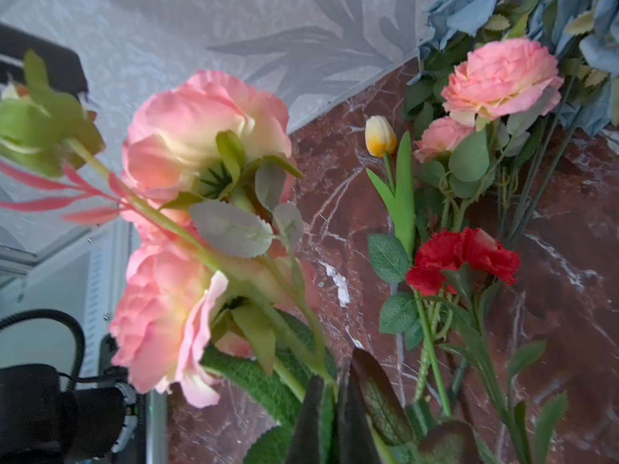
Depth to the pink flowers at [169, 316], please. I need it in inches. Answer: 3.8 inches
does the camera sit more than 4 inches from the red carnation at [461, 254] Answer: Yes
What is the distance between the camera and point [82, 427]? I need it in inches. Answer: 12.1 inches
